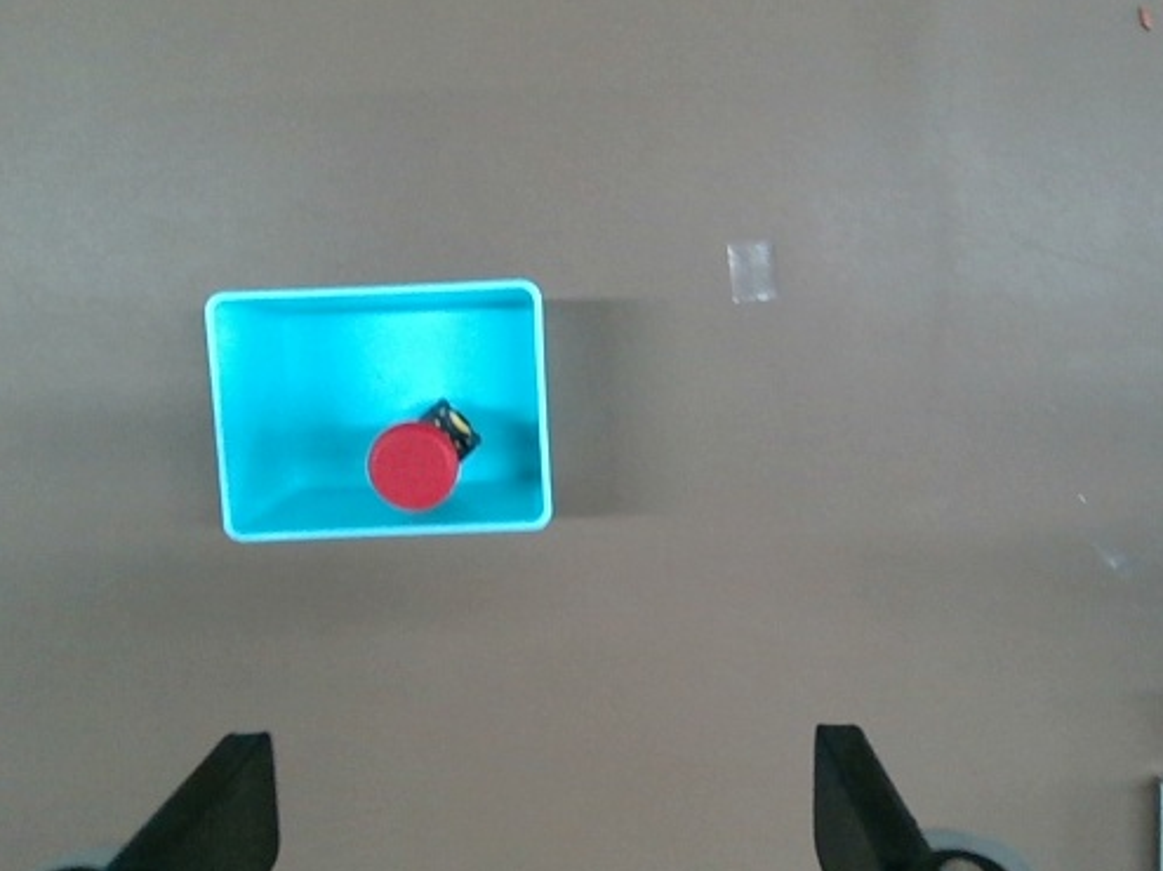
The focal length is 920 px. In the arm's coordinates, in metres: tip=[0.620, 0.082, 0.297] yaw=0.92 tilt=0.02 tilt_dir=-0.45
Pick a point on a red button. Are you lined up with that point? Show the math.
Red button: at (415, 460)
Spot straight below the gripper: (585, 462)
Offset right in the image ≈ -0.070 m
Offset up in the image ≈ 0.016 m
Image right, in the arm's axes = (cos(yaw), sin(yaw)) = (cos(0.92), sin(0.92)) = (0.606, 0.796)
Image up, in the arm's axes = (-sin(yaw), cos(yaw)) = (-0.796, 0.606)
Move = offset right × image right + offset up × image up = -0.070 × (0.606, 0.796) + 0.016 × (-0.796, 0.606) = (-0.055, -0.046) m
Goal = tip + move = (0.620, 0.082) + (-0.055, -0.046) = (0.565, 0.036) m
Length of the move = √((-0.055)² + (-0.046)²) = 0.072 m
Lined up (within 0.02 m)? 0.072 ≥ 0.02, so no
